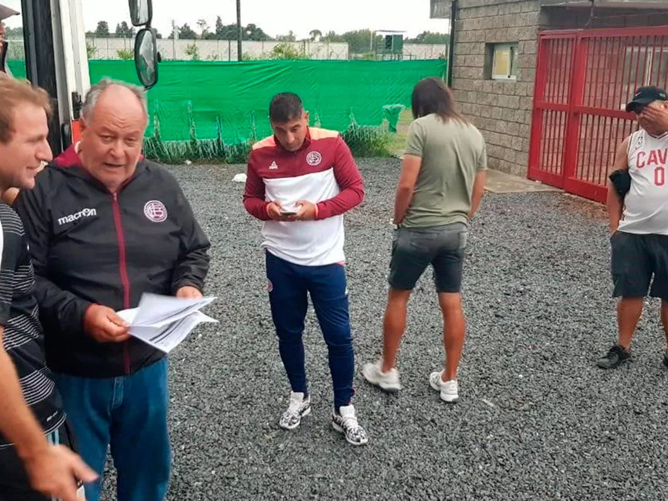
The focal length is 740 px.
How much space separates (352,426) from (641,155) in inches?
93.9

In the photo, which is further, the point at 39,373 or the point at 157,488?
the point at 157,488

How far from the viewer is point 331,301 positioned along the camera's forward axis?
346cm

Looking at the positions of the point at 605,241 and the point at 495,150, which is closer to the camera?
the point at 605,241

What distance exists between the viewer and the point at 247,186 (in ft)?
11.8

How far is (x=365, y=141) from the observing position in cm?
1449

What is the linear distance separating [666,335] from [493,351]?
1.04 m

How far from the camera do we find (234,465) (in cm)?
341

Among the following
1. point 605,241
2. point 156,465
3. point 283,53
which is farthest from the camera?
point 283,53

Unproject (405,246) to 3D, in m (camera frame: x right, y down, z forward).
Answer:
(0.38, -0.02, 3.90)

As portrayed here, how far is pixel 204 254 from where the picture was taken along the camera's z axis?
247 cm

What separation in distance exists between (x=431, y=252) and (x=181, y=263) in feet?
5.90

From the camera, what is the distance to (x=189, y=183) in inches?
446

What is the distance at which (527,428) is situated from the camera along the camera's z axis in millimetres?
3793

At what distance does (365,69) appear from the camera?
46.4ft

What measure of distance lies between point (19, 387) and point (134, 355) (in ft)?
2.01

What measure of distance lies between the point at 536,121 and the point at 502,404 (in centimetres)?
796

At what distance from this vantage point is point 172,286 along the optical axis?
2.35 meters

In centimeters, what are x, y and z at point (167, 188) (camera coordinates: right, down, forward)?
(-53, -20, 234)

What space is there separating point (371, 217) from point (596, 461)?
5683 millimetres

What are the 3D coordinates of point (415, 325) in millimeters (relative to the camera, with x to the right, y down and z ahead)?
(580, 532, 5267)

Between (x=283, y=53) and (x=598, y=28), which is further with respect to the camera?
(x=283, y=53)

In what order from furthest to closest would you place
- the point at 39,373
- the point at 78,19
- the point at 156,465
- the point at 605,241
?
the point at 605,241
the point at 78,19
the point at 156,465
the point at 39,373
